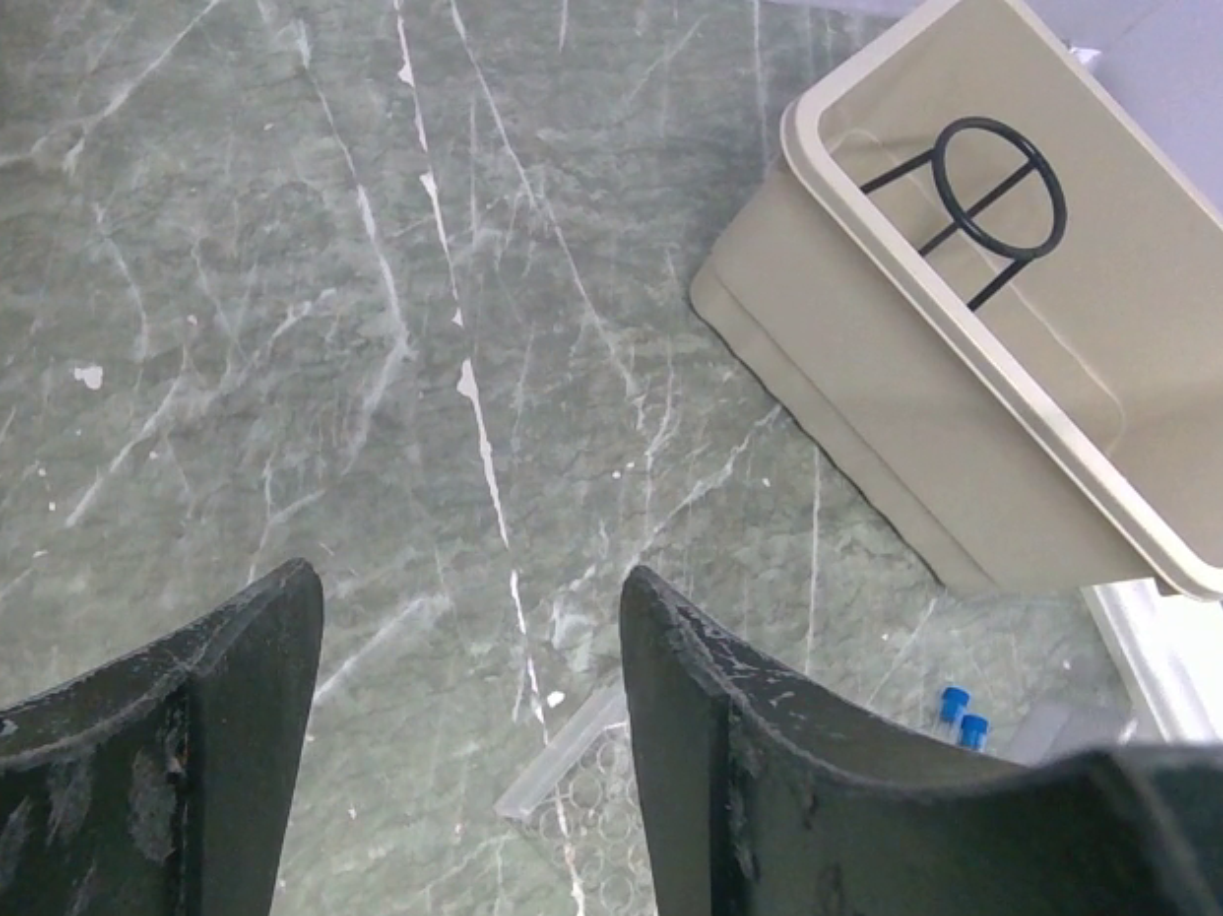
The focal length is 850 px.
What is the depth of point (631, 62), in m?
0.550
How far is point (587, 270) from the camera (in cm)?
48.6
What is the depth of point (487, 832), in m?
0.374
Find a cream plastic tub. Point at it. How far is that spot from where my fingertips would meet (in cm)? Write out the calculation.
Where the fingertips would meet: at (469, 578), depth ≈ 14.9 cm
Cream plastic tub: at (1072, 428), depth ≈ 35.9 cm
Ahead = object depth - fingertip depth = 35.9 - 14.9 = 21.0 cm
Right of the fingertips ≈ 24.9 cm
Down from the fingertips ≈ -3.9 cm
Distance = sqrt(ahead^2 + right^2 + down^2) = sqrt(21.0^2 + 24.9^2 + (-3.9)^2) = 32.8 cm
